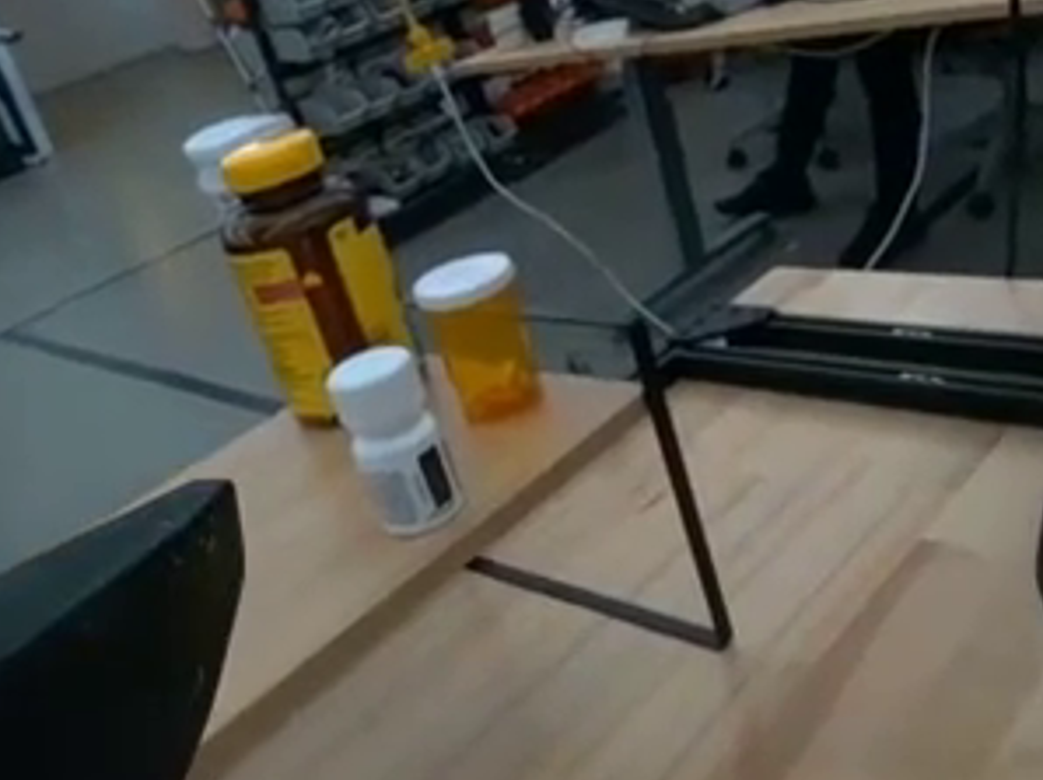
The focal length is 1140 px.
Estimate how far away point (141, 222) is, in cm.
505.1
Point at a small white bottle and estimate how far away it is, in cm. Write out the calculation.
Pixel: (379, 393)
Opposite edges: (364, 355), (428, 529)
Span in the image = √((428 - 364)² + (529 - 355)²) = 185 px
Real span ≈ 7.3 cm
Depth = focal length · real span / span in the image = 1140 · 7.3 / 185 = 45.0 cm
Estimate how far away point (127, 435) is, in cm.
334.5
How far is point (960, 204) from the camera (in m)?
3.291
